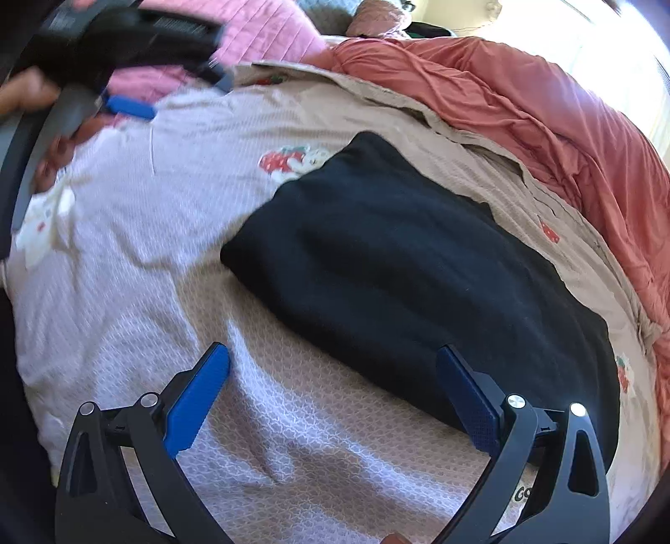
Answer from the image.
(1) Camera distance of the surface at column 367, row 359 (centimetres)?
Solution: 12.2 cm
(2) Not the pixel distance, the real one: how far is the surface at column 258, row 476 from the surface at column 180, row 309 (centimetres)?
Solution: 9.6 cm
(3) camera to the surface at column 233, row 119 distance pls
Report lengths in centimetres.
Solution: 28.5 cm
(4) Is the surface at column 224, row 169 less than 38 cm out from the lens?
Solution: yep
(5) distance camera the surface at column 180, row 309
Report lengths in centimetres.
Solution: 12.5 cm
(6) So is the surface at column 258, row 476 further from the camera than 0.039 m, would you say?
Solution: yep
